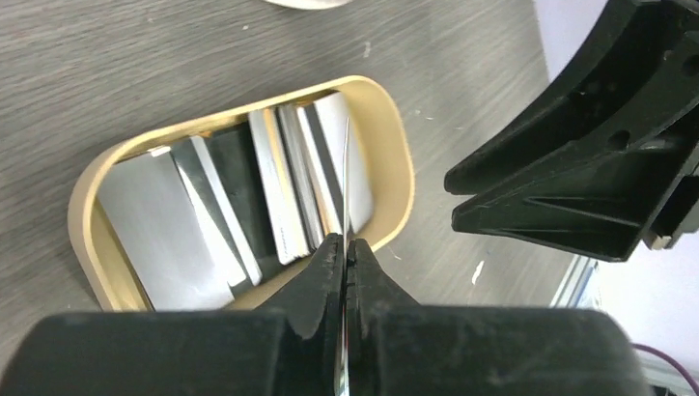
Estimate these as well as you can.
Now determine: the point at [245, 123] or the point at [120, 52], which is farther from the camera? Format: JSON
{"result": "point at [245, 123]"}
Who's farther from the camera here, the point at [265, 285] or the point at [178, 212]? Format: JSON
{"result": "point at [265, 285]"}
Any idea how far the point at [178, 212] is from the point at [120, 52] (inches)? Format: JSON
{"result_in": 3}
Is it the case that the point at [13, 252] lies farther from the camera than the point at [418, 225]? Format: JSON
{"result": false}
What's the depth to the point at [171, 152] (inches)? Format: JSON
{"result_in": 8}
